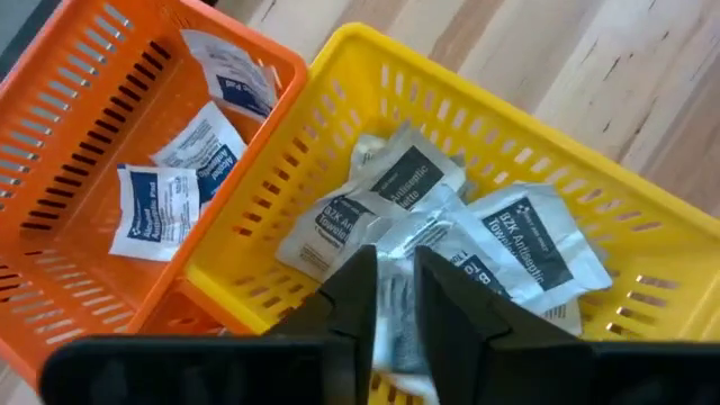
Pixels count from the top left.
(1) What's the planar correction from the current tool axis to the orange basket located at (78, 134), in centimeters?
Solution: 15.3cm left, then 2.7cm up
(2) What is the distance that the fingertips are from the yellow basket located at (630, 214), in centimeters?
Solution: about 8.7cm
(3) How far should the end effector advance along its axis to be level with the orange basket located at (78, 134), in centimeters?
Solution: about 8.5cm
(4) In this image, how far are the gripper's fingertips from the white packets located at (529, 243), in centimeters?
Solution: about 6.0cm
